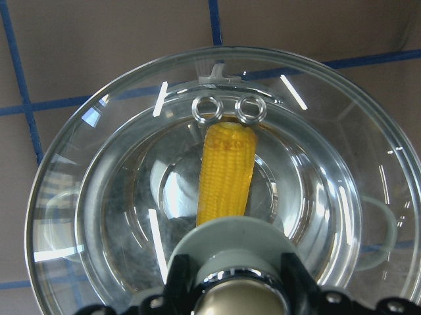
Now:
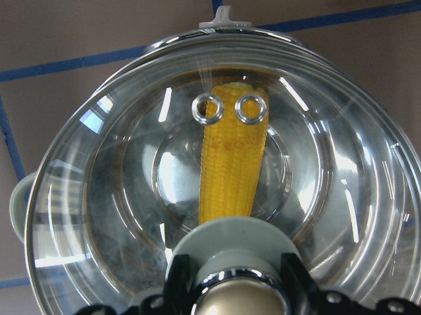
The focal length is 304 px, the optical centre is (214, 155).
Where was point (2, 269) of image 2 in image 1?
[26, 270]
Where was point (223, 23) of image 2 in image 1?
[217, 79]
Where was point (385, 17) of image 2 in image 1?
[363, 66]
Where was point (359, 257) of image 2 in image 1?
[326, 273]
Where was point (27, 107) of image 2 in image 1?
[57, 132]
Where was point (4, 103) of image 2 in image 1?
[38, 128]
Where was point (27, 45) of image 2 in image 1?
[60, 82]
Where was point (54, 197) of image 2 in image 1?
[78, 211]
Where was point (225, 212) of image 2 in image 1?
hidden
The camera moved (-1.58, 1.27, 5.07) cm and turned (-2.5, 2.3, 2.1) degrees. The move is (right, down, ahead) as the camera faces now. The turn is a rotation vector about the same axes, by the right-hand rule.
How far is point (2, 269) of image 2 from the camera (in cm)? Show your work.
In image 1: (26, 270)
Lens distortion: small
Corrected for the turn = (26, 270) rotated by (2.5, -2.3, -2.1) degrees = (16, 265)
Shift in x = 16 - 2 = 14 px
Pixels from centre = 16 - 214 = -198 px
Depth = (focal length * move right - pixels from centre * move ahead) / shift = (304 * (-1.58) - (-198) * 5.07) / 14 = (-480.32 - (-1003.86)) / 14 = 523.54 / 14 = 37.4 cm
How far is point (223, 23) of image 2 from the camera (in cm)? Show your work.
In image 1: (217, 79)
Lens distortion: small
Corrected for the turn = (217, 79) rotated by (2.5, -2.3, -2.1) degrees = (202, 65)
Shift in y = 65 - 23 = 42 px
Pixels from centre = 65 - 155 = -90 px
Depth = (focal length * move down - pixels from centre * move ahead) / shift = (304 * 1.27 - (-90) * 5.07) / 42 = (386.08 - (-456.3)) / 42 = 842.38 / 42 = 20.1 cm
